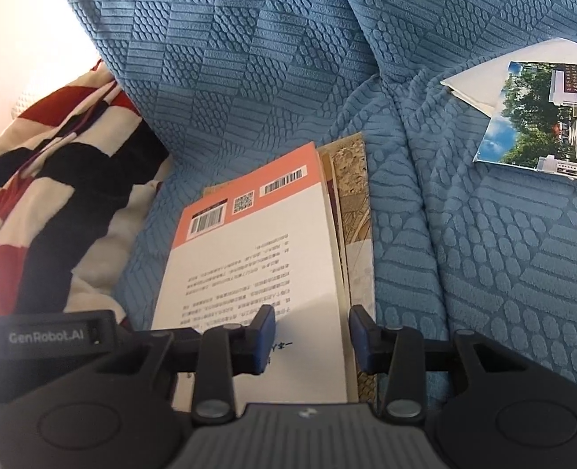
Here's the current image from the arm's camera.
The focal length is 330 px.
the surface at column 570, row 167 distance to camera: 14.7 cm
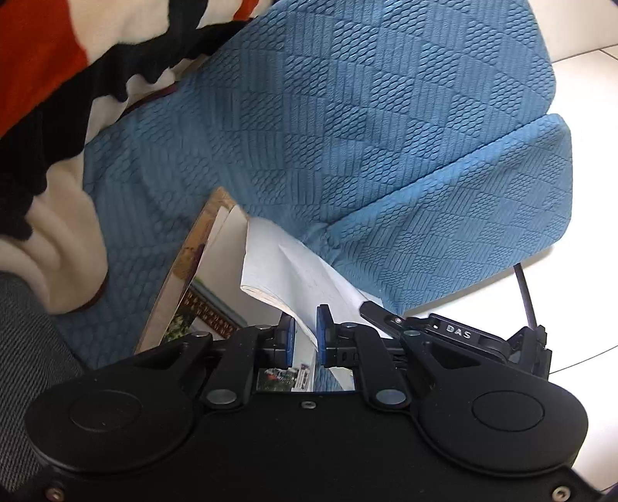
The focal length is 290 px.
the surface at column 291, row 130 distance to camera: 41.8 cm
